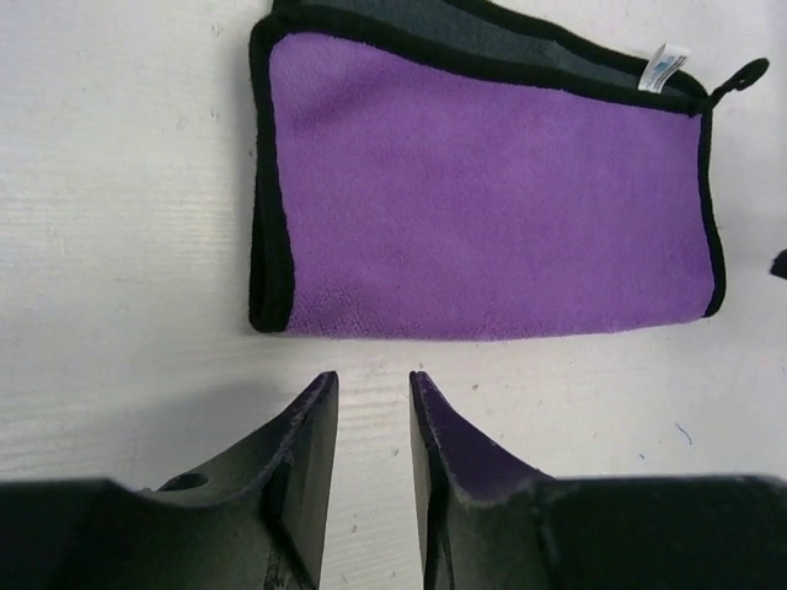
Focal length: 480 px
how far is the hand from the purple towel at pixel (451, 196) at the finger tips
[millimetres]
My estimate: 107 mm.
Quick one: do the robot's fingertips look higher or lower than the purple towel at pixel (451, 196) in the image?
In the image, the robot's fingertips appear lower than the purple towel at pixel (451, 196).
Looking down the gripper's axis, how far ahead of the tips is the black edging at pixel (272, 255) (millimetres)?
46 mm ahead.
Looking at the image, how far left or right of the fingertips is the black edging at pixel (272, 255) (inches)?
About 1.5 in left.
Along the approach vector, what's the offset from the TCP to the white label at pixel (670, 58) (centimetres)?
21.1 cm forward.
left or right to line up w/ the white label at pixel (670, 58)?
For the white label at pixel (670, 58), it's right.
